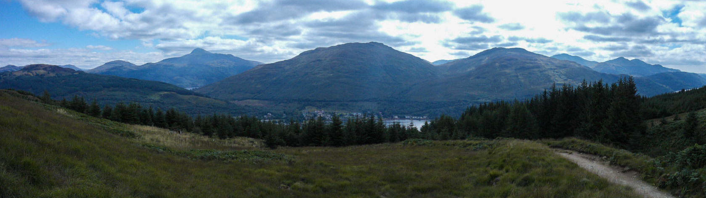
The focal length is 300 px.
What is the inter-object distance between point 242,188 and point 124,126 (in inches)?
892

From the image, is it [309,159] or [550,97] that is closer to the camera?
[309,159]

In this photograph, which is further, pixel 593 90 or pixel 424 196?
pixel 593 90

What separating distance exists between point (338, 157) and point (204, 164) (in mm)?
10474

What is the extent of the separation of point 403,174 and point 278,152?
10471 mm

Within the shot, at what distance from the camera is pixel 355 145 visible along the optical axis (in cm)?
4067

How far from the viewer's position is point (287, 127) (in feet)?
173

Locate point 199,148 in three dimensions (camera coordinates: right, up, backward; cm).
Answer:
(-1007, -327, -1975)

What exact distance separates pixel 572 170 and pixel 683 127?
31.2m

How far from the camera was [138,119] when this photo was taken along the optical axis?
42.4 meters

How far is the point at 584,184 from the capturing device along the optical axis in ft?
31.0

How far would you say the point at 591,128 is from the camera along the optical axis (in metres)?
39.7

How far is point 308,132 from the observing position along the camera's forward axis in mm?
43727

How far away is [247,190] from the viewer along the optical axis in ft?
34.5

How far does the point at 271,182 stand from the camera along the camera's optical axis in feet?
40.5

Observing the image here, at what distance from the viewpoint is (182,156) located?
14712 mm

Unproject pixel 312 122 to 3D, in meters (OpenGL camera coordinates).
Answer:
(-6.13, -3.62, -45.23)

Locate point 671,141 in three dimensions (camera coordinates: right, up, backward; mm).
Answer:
(34114, -4592, -31776)

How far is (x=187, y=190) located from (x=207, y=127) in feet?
142

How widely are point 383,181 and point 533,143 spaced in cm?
1274

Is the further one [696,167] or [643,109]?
[643,109]

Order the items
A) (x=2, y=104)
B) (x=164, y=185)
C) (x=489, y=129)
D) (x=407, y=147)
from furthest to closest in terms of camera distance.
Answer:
1. (x=489, y=129)
2. (x=407, y=147)
3. (x=2, y=104)
4. (x=164, y=185)

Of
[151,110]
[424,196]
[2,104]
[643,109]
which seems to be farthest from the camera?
[151,110]
